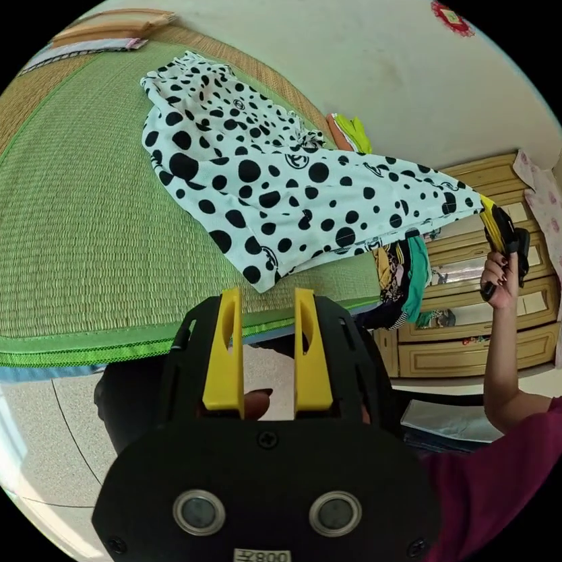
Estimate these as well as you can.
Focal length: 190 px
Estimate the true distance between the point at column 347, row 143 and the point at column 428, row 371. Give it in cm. 169.6
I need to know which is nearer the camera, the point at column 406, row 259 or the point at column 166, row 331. point at column 166, row 331
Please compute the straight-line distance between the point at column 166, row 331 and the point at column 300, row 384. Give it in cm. 12.0
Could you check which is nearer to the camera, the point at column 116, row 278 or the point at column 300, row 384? point at column 300, row 384
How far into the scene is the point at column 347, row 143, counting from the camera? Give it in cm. 65.2
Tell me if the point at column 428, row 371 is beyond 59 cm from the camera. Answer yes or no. yes
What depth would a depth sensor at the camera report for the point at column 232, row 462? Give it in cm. 3.6
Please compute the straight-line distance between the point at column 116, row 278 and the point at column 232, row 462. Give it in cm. 14.8
